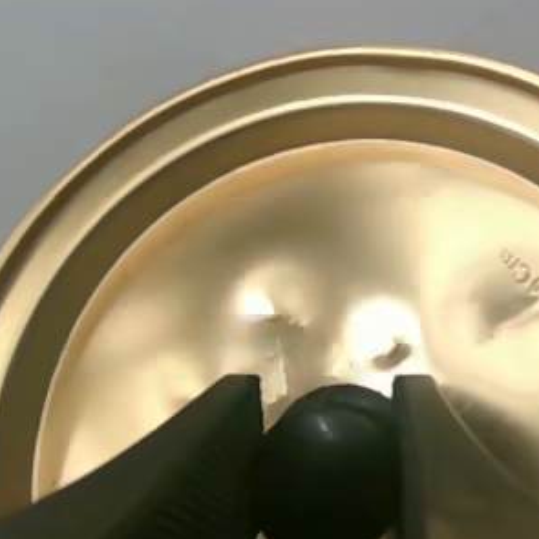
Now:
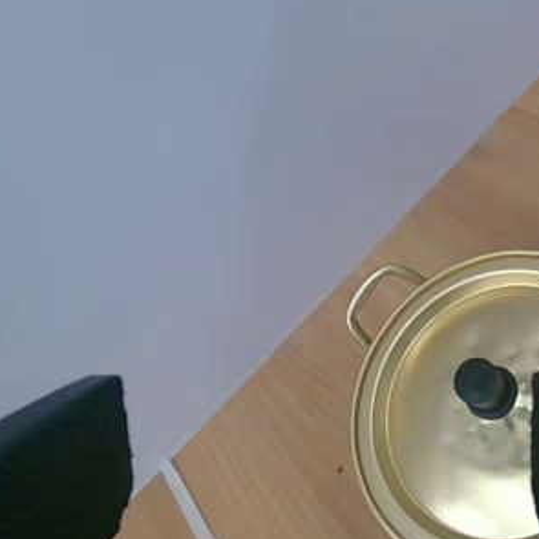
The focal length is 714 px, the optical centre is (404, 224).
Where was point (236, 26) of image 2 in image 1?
hidden
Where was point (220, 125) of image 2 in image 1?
hidden
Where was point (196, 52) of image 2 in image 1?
hidden
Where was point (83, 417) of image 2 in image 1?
on the gripper
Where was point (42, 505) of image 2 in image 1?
on the gripper
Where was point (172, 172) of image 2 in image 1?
hidden
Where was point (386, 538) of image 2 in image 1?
out of view
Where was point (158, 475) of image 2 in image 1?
out of view
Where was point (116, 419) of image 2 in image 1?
on the gripper
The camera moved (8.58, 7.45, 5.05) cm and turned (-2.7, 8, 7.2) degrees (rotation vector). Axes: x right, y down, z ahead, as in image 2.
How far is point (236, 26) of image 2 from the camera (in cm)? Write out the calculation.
In image 1: hidden, so can't triangulate
Estimated depth ≈ 39.9 cm
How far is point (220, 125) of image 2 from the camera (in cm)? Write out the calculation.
In image 1: hidden, so can't triangulate
Estimated depth ≈ 42.3 cm
